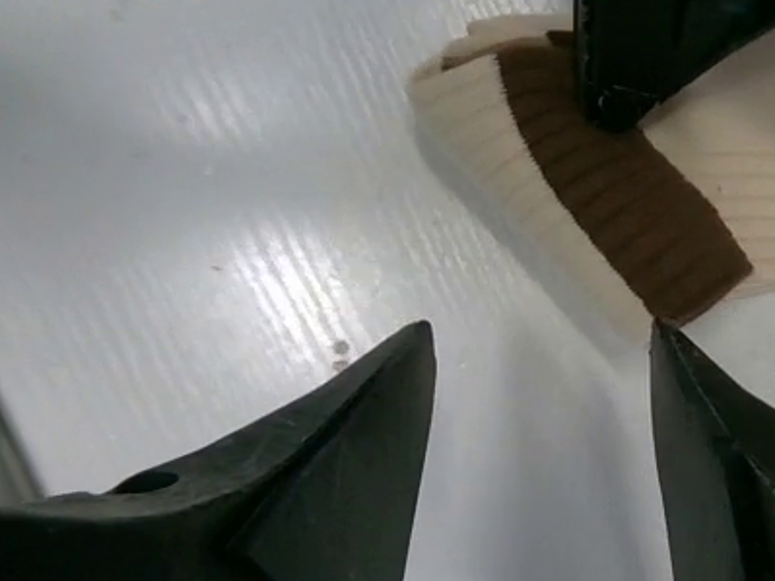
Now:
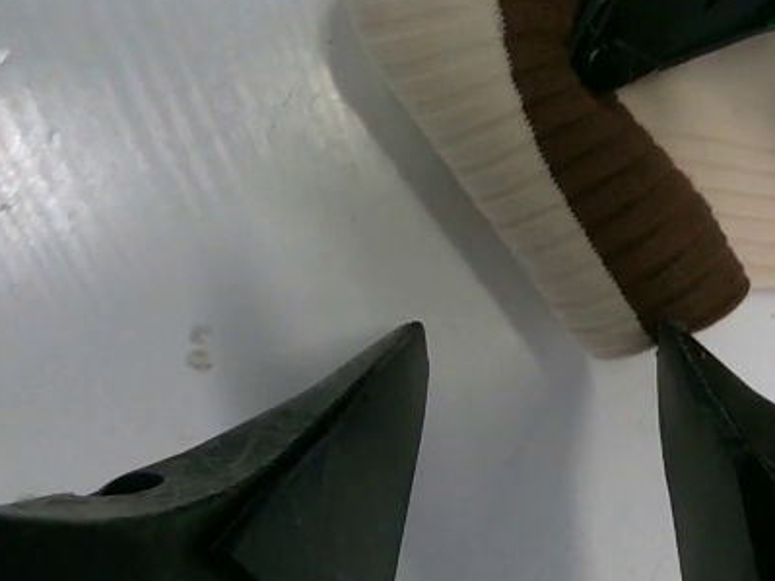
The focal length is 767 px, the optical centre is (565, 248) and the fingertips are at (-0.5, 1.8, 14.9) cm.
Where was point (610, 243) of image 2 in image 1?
[609, 243]
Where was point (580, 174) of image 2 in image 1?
[578, 191]
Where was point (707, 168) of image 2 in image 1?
[732, 179]
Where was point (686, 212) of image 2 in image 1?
[680, 210]
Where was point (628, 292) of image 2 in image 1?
[631, 281]
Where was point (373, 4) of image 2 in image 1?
[418, 91]
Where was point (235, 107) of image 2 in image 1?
[355, 184]
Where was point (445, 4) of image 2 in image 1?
[463, 82]
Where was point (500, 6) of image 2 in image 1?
[501, 77]
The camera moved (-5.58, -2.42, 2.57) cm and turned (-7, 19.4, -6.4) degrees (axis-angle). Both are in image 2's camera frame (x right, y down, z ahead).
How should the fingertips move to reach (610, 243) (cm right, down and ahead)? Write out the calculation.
Match in image 1: (609, 243)
Lens distortion: small
With the camera's turn undone = (609, 243) rotated by (7, -19.4, 6.4) degrees = (349, 136)
Parallax in x = 349 - 610 = -261 px
Pixels from centre = 349 - 565 = -216 px
Depth = (focal length * move right - pixels from centre * move ahead) / parallax = (767 * (-5.58) - (-216) * 2.57) / (-261) = (-4279.86 - (-555.12)) / (-261) = -3724.74 / (-261) = 14.3 cm
Right of the camera = (x - centre x) * depth / focal length = (610 - 565) * 14.3 / 767 = 0.8 cm
Down from the camera = (y - centre y) * depth / focal length = (243 - 248) * 14.3 / 767 = -0.1 cm
Offset = (right, down, depth) - fingertips = (0.8, -0.1, 14.3) - (-0.5, 1.8, 14.9) = (1.3, -1.9, -0.6) cm
Is that point where the fingertips would close? maybe
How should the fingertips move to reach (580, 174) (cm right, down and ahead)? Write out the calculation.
Match in image 1: (578, 191)
Lens distortion: small
With the camera's turn undone = (578, 191) rotated by (7, -19.4, 6.4) degrees = (320, 76)
Parallax in x = 320 - 580 = -260 px
Pixels from centre = 320 - 565 = -245 px
Depth = (focal length * move right - pixels from centre * move ahead) / parallax = (767 * (-5.58) - (-245) * 2.57) / (-260) = (-4279.86 - (-629.65)) / (-260) = -3650.21 / (-260) = 14.0 cm
Right of the camera = (x - centre x) * depth / focal length = (580 - 565) * 14.0 / 767 = 0.3 cm
Down from the camera = (y - centre y) * depth / focal length = (174 - 248) * 14.0 / 767 = -1.4 cm
Offset = (right, down, depth) - fingertips = (0.3, -1.4, 14.0) - (-0.5, 1.8, 14.9) = (0.8, -3.2, -0.9) cm
Is that point where the fingertips would close? no
